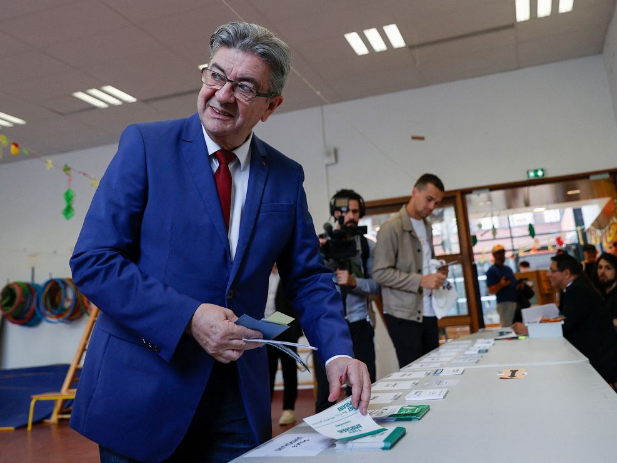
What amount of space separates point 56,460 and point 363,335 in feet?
6.97

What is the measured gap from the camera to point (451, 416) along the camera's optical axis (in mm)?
1082

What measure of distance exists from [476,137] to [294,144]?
77.8 inches

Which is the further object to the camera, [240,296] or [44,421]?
[44,421]

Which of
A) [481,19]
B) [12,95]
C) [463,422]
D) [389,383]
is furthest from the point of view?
[12,95]

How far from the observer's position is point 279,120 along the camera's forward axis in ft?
21.2

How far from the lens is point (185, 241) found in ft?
3.57

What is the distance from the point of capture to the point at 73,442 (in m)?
4.00

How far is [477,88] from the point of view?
5.82 meters

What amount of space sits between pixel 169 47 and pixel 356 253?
276 centimetres

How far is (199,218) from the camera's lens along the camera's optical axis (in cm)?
110

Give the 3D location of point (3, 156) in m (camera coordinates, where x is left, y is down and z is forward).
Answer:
(4.03, -0.99, 7.35)

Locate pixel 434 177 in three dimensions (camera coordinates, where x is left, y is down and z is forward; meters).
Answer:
(-0.75, -0.32, 3.32)

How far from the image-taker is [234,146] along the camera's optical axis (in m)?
1.23

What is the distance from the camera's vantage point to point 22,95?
5413 mm

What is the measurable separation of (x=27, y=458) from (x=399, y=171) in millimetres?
4223

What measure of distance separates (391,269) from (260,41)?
212 cm

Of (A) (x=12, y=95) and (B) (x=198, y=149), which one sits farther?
(A) (x=12, y=95)

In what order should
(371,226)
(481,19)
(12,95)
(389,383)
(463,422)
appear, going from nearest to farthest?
(463,422) < (389,383) < (481,19) < (12,95) < (371,226)

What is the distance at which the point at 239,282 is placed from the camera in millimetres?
1121

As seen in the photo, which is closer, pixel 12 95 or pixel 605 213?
pixel 12 95

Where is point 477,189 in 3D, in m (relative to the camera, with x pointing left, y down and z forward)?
(-1.72, -0.42, 5.72)

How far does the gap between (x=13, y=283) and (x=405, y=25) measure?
5.63 meters
